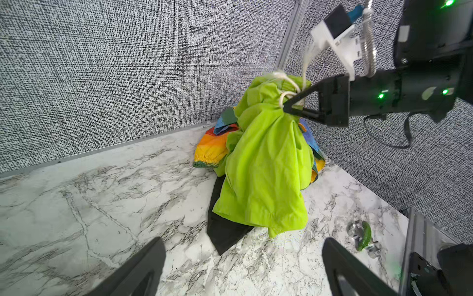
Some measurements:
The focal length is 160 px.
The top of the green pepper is 2.7 centimeters above the table.
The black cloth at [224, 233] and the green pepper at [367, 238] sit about 36.9 centimeters from each other.
